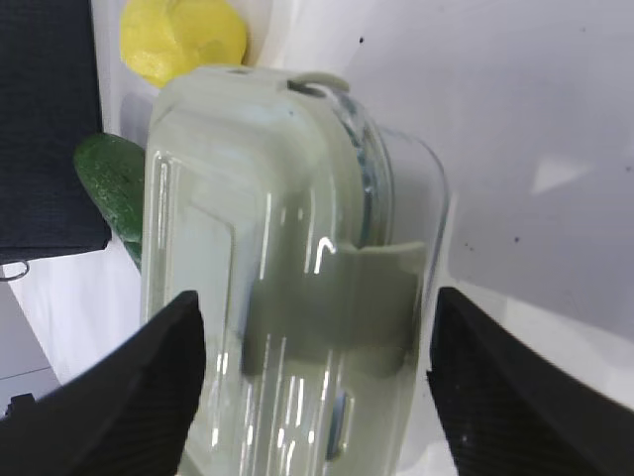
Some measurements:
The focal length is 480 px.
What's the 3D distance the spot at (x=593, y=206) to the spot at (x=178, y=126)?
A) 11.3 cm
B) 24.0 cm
A
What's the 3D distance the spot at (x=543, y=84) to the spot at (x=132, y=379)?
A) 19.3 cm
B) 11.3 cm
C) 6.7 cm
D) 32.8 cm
B
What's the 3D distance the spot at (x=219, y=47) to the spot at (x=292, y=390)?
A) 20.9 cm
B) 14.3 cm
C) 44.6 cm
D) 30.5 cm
B
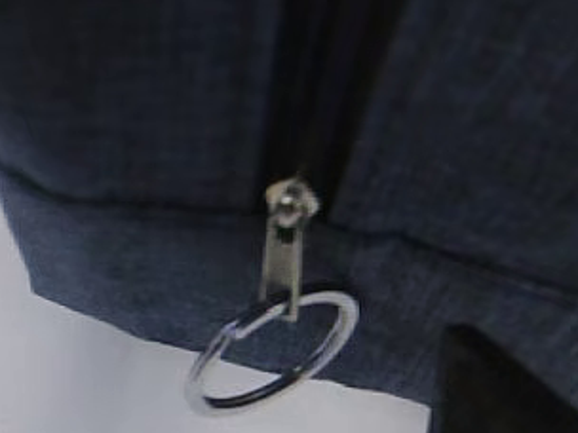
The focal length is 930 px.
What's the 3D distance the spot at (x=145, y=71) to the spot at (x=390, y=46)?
2.9 cm.
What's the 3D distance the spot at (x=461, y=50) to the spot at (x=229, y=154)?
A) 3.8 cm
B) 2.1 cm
A
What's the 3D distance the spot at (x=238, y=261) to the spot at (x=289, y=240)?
1.4 cm.
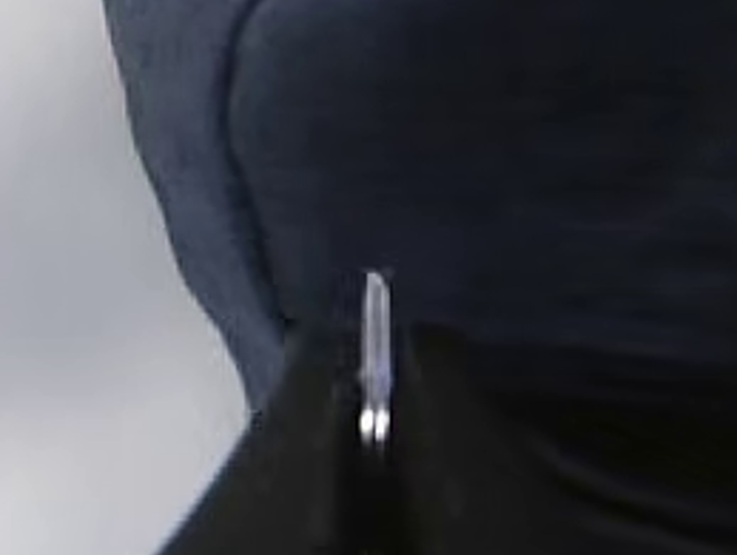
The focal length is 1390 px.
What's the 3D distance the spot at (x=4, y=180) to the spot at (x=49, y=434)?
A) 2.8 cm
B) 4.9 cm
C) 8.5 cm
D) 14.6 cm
B
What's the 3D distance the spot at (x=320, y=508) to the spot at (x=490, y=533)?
1.1 cm.
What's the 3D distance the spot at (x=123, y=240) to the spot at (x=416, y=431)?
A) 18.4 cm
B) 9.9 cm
A
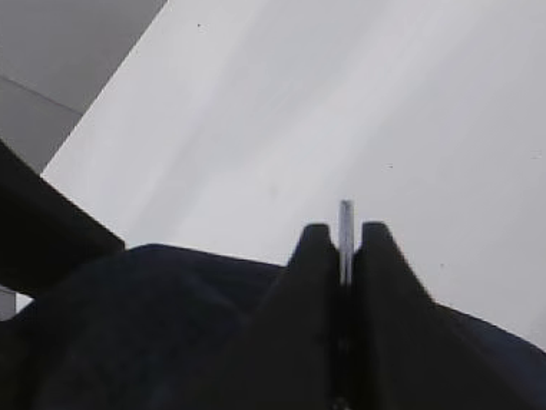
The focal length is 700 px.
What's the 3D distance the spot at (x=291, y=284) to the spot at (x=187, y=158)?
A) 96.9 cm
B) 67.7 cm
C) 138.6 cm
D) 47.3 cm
D
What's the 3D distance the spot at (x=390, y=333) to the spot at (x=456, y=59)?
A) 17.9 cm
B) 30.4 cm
B
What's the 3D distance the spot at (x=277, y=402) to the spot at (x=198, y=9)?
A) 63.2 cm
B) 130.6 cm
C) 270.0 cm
A
